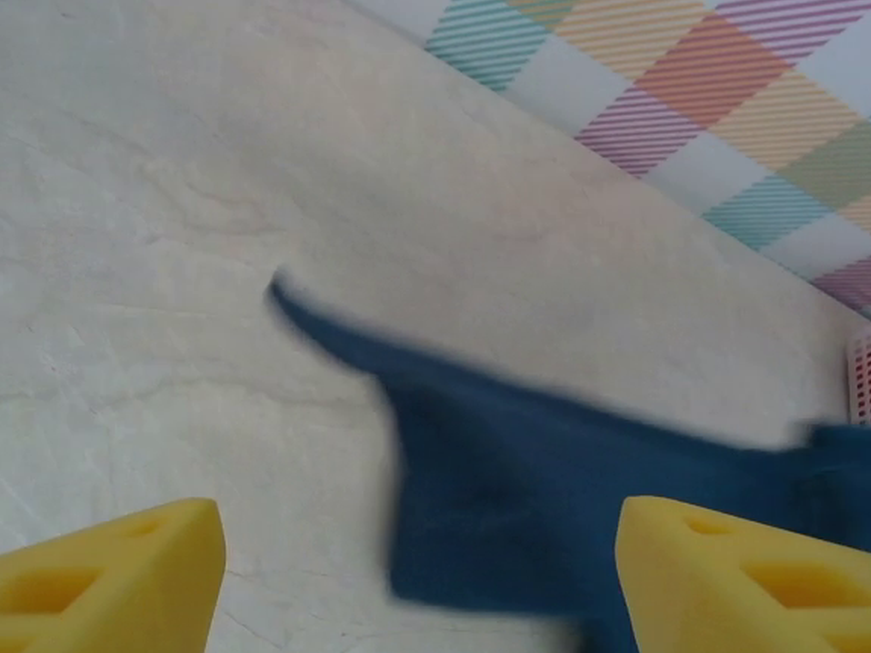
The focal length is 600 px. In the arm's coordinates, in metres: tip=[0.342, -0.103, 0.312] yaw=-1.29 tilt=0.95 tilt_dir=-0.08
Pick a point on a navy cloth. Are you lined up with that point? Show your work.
Navy cloth: pixel (520, 476)
Going straight down, the gripper lands at: (190, 556)
Offset right in the image ~ 0.211 m
Offset up in the image ~ 0.052 m
Image right, in the arm's axes = (cos(yaw), sin(yaw)) = (cos(-1.29), sin(-1.29)) = (0.277, -0.961)
Image up, in the arm's axes = (-sin(yaw), cos(yaw)) = (0.961, 0.277)
Move = offset right * image right + offset up * image up = 0.211 * (0.277, -0.961) + 0.052 * (0.961, 0.277) = (0.108, -0.188) m
New position = tip + move = (0.342, -0.103) + (0.108, -0.188) = (0.450, -0.291) m
Distance to move = sqrt(0.108**2 + (-0.188)**2) = 0.217 m
Lined up (within 0.02 m)? 0.217 >= 0.02, so no
